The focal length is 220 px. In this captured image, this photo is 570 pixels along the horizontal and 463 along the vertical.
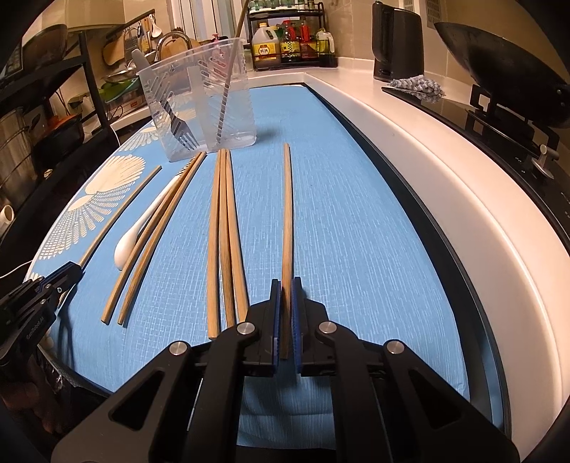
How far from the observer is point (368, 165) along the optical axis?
0.226 metres

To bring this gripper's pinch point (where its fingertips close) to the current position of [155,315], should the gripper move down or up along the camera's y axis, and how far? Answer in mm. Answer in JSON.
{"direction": "down", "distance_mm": 19}

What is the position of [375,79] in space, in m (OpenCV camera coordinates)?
(0.263, -0.447, 0.479)

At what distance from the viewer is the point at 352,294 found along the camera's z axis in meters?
0.125

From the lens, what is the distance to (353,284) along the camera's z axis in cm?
13.0

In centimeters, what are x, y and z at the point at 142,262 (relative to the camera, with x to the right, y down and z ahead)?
(-11.5, 2.4, 14.9)

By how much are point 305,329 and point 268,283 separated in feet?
0.197

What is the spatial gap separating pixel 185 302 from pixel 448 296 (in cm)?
17.7

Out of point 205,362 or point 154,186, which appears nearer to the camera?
point 205,362

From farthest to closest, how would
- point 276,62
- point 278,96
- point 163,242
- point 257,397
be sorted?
point 276,62 > point 278,96 > point 163,242 > point 257,397

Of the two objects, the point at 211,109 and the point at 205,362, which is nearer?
the point at 205,362

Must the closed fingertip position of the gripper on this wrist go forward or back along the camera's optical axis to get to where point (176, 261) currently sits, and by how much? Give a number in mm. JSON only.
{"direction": "forward", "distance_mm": 24}

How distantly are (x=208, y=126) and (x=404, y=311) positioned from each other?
301mm

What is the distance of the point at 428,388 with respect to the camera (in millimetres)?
43

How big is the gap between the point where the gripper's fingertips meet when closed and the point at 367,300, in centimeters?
4.9

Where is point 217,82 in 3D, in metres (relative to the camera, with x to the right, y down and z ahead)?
(-0.084, -0.190, 0.218)

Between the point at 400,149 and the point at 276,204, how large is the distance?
12.4 cm

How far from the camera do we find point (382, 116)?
191mm

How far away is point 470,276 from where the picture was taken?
0.318 feet

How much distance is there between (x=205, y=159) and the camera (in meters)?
0.272

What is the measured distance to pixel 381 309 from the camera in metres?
0.116

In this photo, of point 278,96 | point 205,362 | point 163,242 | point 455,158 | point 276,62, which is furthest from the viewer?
point 276,62

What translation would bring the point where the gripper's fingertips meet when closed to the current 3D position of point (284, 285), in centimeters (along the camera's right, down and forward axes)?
(-0.1, -0.5, 0.3)

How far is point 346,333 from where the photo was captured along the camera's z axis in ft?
0.237

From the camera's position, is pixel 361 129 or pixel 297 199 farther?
pixel 361 129

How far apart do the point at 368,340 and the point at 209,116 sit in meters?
0.299

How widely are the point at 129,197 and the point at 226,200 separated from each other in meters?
0.158
